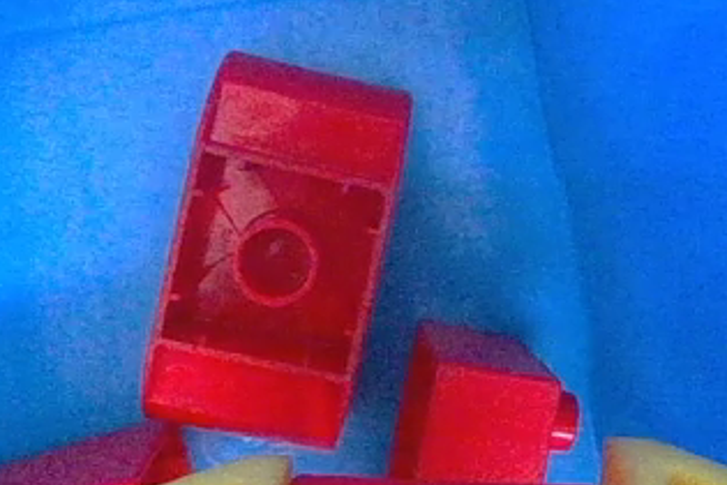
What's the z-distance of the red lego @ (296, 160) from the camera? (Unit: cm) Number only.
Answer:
13.5
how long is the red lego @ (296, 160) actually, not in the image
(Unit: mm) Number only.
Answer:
55
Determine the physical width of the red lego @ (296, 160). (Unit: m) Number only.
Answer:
0.030
